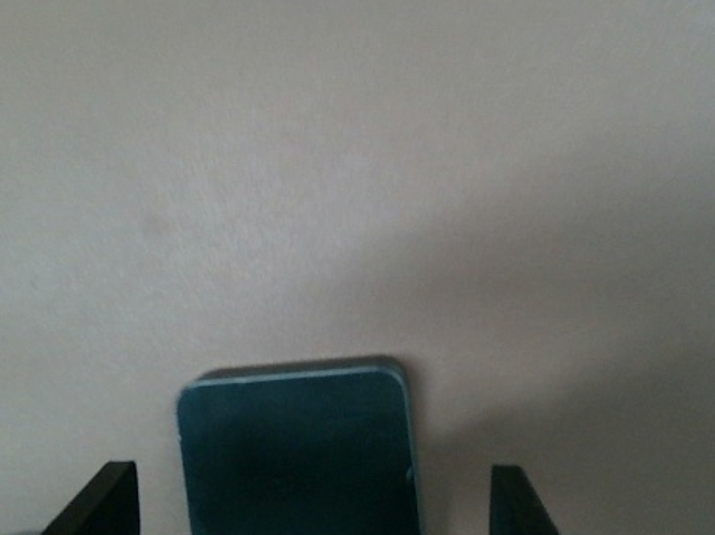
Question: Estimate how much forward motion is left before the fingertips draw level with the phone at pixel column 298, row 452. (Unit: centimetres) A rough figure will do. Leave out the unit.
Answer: 2

